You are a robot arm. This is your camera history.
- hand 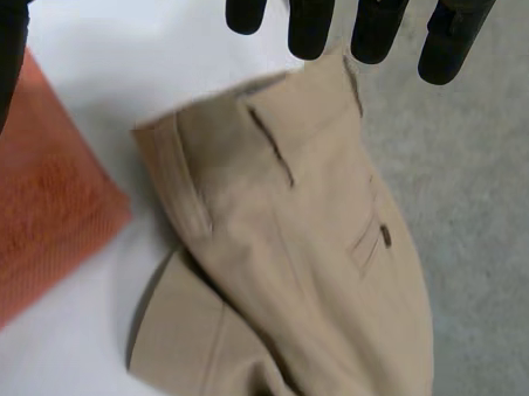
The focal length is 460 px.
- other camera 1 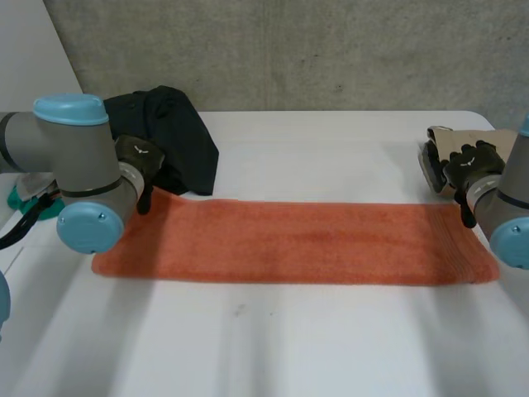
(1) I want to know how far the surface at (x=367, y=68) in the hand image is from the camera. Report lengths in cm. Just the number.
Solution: 57.5
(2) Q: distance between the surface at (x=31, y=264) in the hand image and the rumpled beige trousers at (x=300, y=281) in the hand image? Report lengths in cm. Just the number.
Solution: 12.0
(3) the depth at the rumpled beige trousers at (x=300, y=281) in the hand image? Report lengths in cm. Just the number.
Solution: 22.3
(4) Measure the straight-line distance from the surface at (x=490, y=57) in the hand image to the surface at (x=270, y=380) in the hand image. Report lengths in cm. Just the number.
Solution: 46.4
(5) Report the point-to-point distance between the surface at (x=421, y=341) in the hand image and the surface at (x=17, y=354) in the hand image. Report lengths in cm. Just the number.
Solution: 23.9
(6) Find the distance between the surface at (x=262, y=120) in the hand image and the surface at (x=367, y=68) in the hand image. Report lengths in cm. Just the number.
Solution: 37.8
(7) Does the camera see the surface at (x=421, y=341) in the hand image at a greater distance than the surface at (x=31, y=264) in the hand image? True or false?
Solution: True.
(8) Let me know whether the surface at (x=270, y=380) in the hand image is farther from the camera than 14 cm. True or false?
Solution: True.
